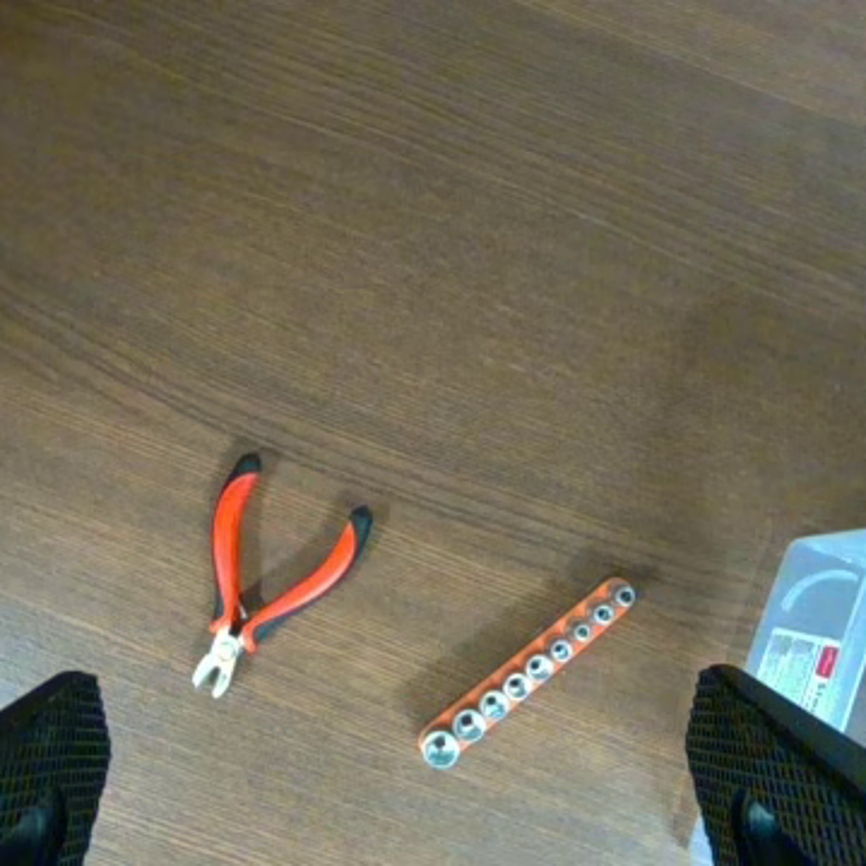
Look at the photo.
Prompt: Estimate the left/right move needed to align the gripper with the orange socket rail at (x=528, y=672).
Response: 5.7 centimeters to the right

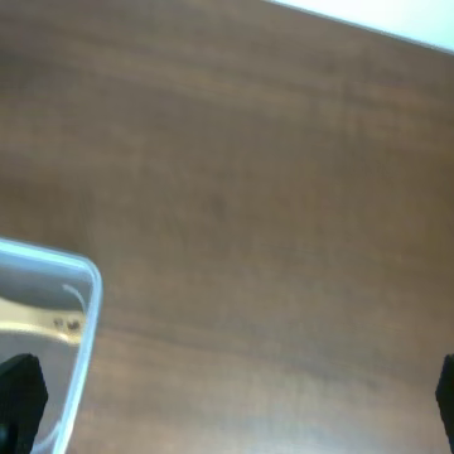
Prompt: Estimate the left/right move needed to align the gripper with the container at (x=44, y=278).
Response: 18.2 centimeters to the left

